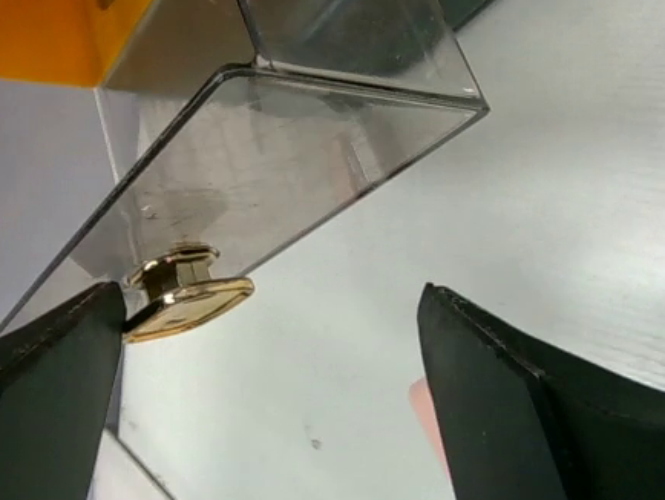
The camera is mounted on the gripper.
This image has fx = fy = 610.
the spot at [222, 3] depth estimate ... 0.207 metres
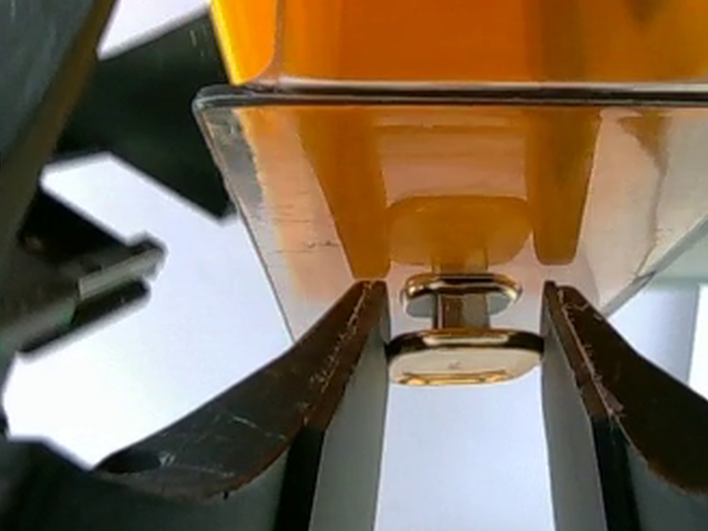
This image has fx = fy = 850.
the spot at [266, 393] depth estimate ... 0.096 metres
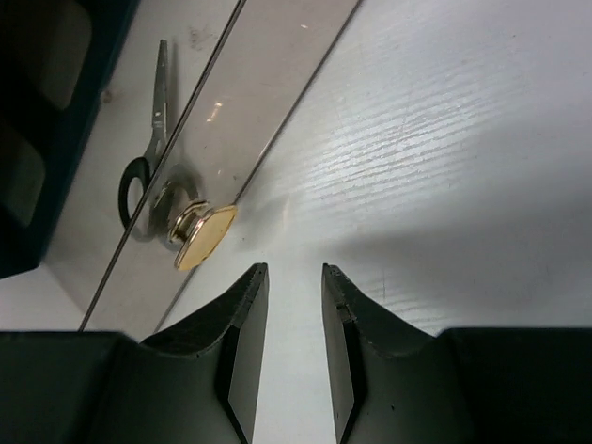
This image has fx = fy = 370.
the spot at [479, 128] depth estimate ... 0.151 metres
